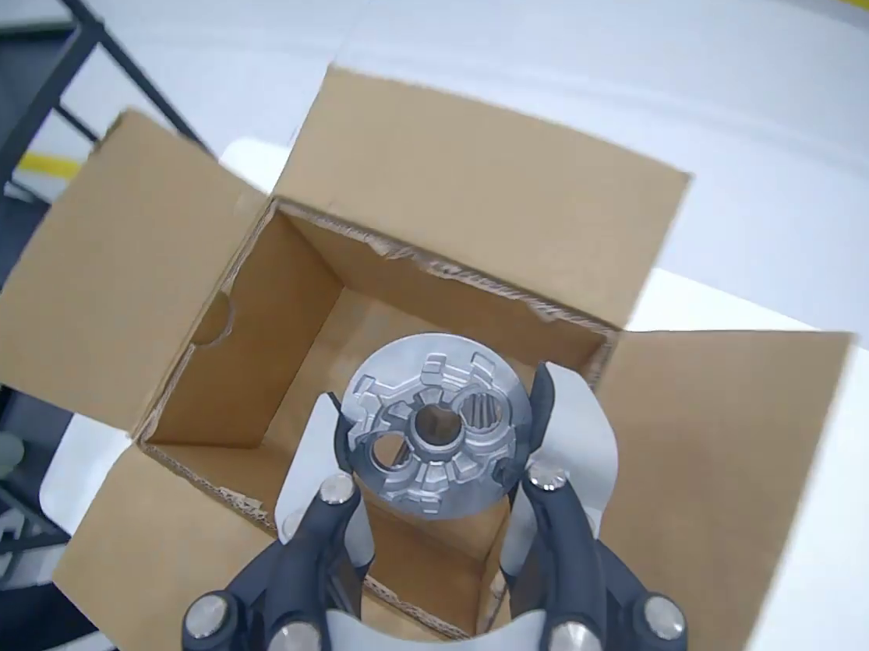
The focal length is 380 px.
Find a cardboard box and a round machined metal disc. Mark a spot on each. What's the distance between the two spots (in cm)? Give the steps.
Cardboard box: at (181, 307), depth ≈ 29.4 cm
Round machined metal disc: at (437, 413), depth ≈ 11.2 cm
Difference in the image plane ≈ 22.1 cm
Depth difference = 29.4 - 11.2 = 18.2 cm
Distance = sqrt(difference in the image plane^2 + depth difference^2) = sqrt(22.1^2 + 18.2^2) = 28.6 cm
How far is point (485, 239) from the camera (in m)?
0.278
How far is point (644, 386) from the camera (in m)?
0.227
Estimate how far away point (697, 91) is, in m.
1.179
